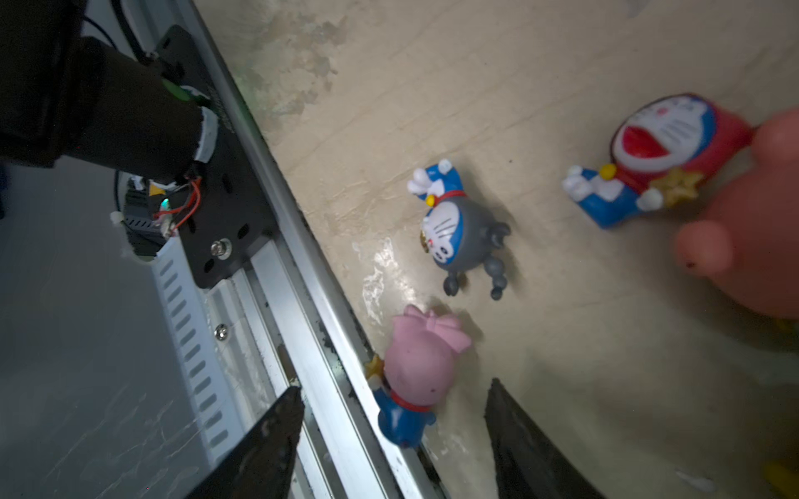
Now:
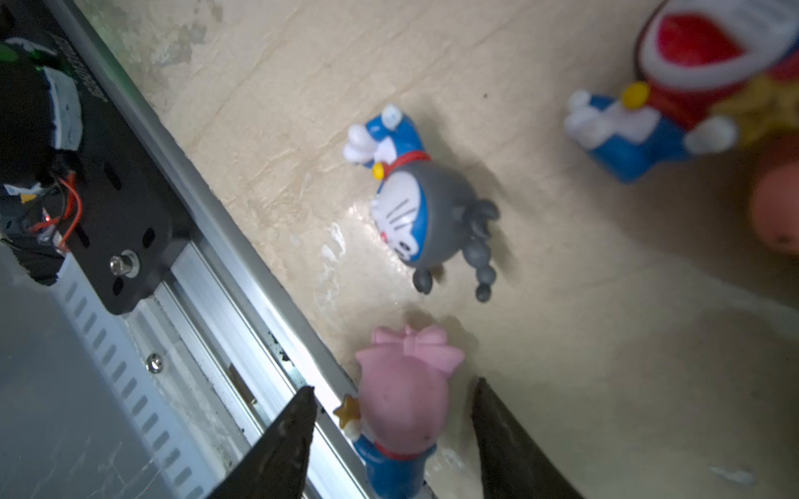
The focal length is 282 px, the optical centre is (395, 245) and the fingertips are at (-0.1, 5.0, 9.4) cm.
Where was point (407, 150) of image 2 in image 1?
[452, 189]
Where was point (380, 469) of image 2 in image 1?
[392, 415]
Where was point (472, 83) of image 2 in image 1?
[501, 152]
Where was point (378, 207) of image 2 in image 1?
[428, 222]
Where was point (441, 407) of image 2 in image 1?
[448, 375]
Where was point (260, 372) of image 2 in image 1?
[304, 353]
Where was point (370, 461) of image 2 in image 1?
[385, 408]
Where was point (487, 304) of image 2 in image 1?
[498, 302]
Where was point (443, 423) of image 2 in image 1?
[448, 386]
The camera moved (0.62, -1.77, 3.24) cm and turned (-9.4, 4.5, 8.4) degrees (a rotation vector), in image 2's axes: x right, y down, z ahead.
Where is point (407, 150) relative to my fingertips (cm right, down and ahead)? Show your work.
In image 1: (452, 189)
Lens distortion: small
Corrected for the turn = (452, 189) rotated by (9.4, -4.5, -8.4) degrees = (419, 133)
Disparity in y = 133 - 150 = -17 px
Pixels from centre = 133 - 245 = -112 px
Depth = (focal length * move down - pixels from centre * move ahead) / disparity = (282 * (-1.77) - (-112) * 3.24) / (-17) = (-499.14 - (-362.88)) / (-17) = -136.26 / (-17) = 8.0 cm
Right of the camera ≈ 0.3 cm
Down from the camera ≈ -2.5 cm
Offset = (right, down, depth) - fingertips = (0.3, -2.5, 8.0) - (-0.1, 5.0, 9.4) = (0.4, -7.5, -1.4) cm
Between the fingers? no
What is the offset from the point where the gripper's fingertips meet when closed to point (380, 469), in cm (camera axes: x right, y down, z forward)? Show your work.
In image 1: (392, 415)
Lens distortion: small
Corrected for the turn = (392, 415) rotated by (9.4, -4.5, -8.4) degrees = (391, 358)
Disparity in y = 358 - 469 = -111 px
Pixels from centre = 358 - 245 = 113 px
Depth = (focal length * move down - pixels from centre * move ahead) / disparity = (282 * (-1.77) - 113 * 3.24) / (-111) = (-499.14 - 366.12) / (-111) = -865.26 / (-111) = 7.8 cm
Right of the camera ≈ -0.4 cm
Down from the camera ≈ 5.8 cm
Offset = (right, down, depth) - fingertips = (-0.4, 5.8, 7.8) - (-0.1, 5.0, 9.4) = (-0.3, 0.8, -1.6) cm
Between the fingers? yes
